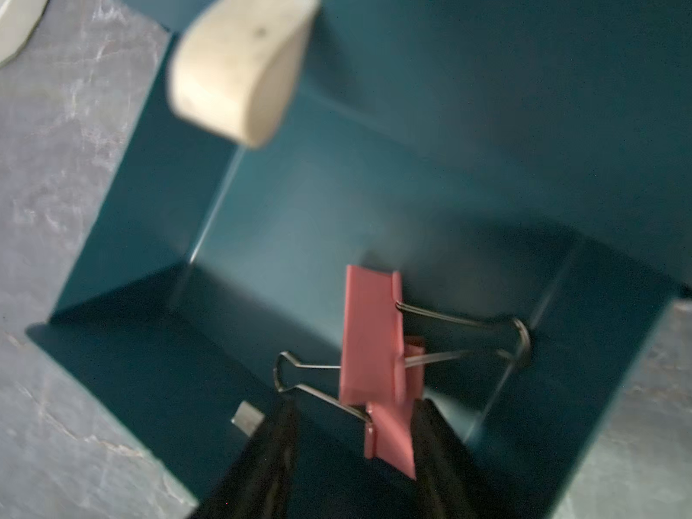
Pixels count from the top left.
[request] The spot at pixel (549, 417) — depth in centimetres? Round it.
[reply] I'd say 9 cm.
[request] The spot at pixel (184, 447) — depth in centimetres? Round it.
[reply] I'd say 11 cm.
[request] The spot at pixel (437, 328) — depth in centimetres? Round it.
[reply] I'd say 14 cm.
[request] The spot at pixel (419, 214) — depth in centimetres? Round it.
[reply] I'd say 14 cm.
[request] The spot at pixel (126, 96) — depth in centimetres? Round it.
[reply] I'd say 20 cm.
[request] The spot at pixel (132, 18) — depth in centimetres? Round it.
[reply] I'd say 21 cm.
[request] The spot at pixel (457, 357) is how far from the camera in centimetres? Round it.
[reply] It's 13 cm away.
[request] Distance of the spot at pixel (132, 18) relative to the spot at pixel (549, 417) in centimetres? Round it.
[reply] The distance is about 32 cm.
